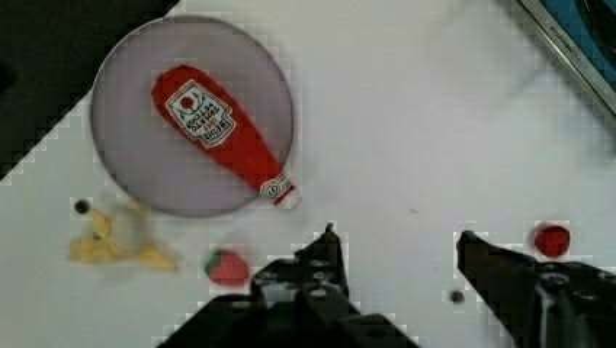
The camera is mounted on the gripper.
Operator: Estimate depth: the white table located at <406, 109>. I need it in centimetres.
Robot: Approx. 57.9 cm.
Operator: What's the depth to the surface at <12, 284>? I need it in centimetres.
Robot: Approx. 55.5 cm.
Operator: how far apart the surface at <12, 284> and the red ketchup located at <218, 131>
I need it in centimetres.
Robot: Approx. 32.8 cm.
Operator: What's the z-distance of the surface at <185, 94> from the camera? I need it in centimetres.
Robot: Approx. 50.8 cm.
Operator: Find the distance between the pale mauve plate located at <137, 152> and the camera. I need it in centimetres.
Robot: Approx. 55.6 cm.
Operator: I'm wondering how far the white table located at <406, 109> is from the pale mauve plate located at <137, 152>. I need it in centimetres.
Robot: Approx. 34.3 cm.
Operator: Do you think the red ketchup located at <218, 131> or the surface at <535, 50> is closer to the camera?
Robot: The red ketchup located at <218, 131>.
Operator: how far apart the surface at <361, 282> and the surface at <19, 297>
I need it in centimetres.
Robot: Approx. 42.5 cm.
